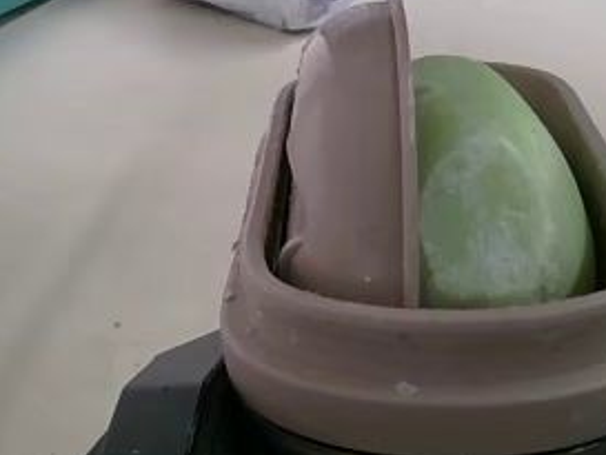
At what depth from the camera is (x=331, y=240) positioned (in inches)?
2.98

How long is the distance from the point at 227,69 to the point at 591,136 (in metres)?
0.291

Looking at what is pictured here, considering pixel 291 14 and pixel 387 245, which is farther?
pixel 291 14

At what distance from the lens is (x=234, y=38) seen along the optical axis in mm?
402

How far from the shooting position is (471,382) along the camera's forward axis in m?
0.065

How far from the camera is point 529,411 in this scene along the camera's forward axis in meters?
0.064

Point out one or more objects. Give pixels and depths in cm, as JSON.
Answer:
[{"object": "case", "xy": [453, 393], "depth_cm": 6.4}]

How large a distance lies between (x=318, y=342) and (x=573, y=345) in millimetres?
20

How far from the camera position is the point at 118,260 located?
0.242 meters

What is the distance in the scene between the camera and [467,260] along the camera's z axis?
2.84 inches

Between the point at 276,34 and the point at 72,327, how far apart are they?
0.225 meters

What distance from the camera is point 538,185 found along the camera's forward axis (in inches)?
3.04

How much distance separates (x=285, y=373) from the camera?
69mm

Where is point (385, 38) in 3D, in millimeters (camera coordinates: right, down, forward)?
(8, -18, 83)

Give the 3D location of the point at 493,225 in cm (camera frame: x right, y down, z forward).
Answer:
(1.6, 0.0, 7.4)
